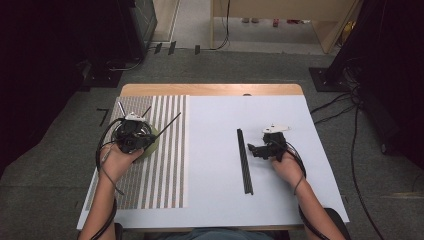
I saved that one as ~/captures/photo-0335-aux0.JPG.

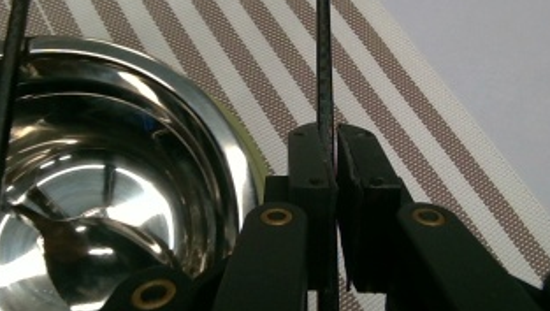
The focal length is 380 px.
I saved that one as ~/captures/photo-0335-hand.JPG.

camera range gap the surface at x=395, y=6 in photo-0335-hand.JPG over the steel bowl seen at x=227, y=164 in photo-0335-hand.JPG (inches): 3.4
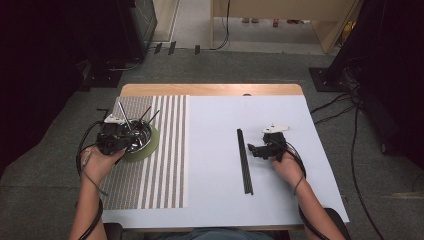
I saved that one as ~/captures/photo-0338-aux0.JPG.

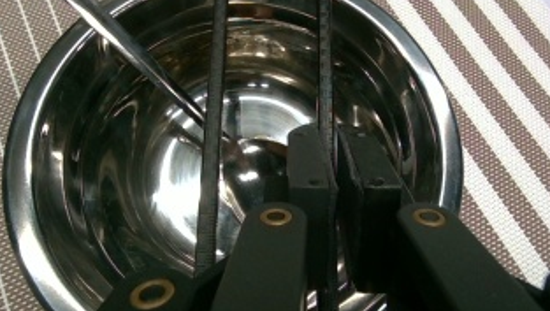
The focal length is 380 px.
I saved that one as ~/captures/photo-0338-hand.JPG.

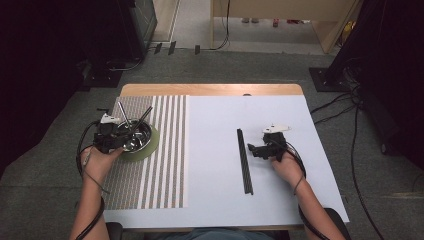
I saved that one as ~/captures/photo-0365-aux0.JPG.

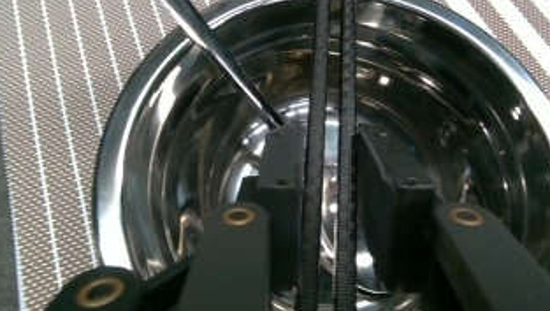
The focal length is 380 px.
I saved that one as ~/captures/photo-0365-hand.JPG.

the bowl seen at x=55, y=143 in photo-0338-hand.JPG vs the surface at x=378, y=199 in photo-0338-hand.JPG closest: surface at x=378, y=199 in photo-0338-hand.JPG
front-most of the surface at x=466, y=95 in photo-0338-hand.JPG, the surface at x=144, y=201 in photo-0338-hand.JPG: surface at x=144, y=201 in photo-0338-hand.JPG
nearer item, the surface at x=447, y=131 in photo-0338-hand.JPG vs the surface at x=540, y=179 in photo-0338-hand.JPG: surface at x=447, y=131 in photo-0338-hand.JPG
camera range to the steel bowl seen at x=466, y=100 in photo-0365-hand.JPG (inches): 5.2
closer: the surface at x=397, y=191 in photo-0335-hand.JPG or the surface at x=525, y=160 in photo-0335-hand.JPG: surface at x=397, y=191 in photo-0335-hand.JPG
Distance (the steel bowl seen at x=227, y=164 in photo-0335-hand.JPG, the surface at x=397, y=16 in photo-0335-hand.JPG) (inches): 5.8
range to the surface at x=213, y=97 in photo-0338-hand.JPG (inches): 3.8
